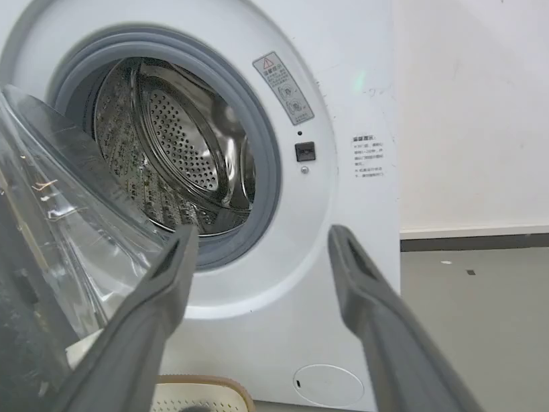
**How far do you reckon the spot at (251, 341) is from the spot at (287, 197)?
A: 26.1 centimeters
B: 52.4 centimeters
C: 13.0 centimeters**
A

**Find the distance between the spot at (318, 252) and the spot at (436, 258).
A: 35.1 centimeters
B: 65.1 centimeters
C: 19.0 centimeters**
B

**In this image, which is closer: the spot at (251, 341) or the spot at (287, 197)?
A: the spot at (251, 341)
B: the spot at (287, 197)**
B

**How far is the spot at (532, 239) from where the picture was taken?
A: 122.7 centimeters
B: 62.2 centimeters
C: 172.3 centimeters
D: 87.4 centimeters**
D

**How far does the spot at (539, 132) lie from the point of view of this shot?
A: 76.6 centimeters
B: 124.1 centimeters**
A

